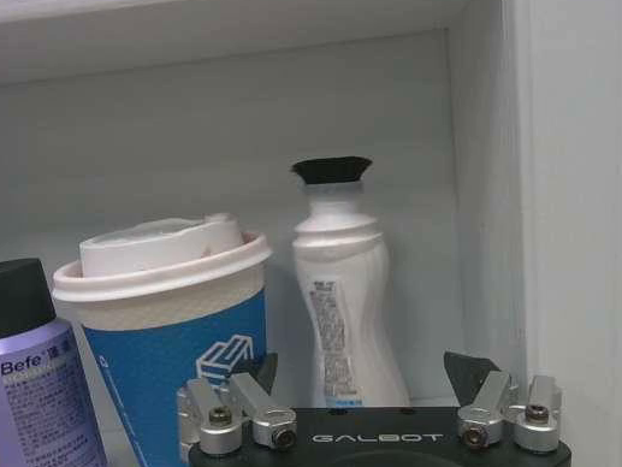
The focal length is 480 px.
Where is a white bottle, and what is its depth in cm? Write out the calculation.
Pixel: (344, 294)
Opposite edges: (301, 290), (387, 278)
Apparent size = √((387 - 301)² + (290 - 278)²) = 87 px
True size ≈ 3.9 cm
Distance = focal length · true size / apparent size = 480 · 3.9 / 87 = 21.5 cm
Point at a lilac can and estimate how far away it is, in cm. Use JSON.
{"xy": [27, 402], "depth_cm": 18.8}
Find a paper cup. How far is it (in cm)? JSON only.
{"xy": [165, 348], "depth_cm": 17.7}
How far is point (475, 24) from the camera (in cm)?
18.7
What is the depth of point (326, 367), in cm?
22.0
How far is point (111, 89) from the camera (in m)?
0.25
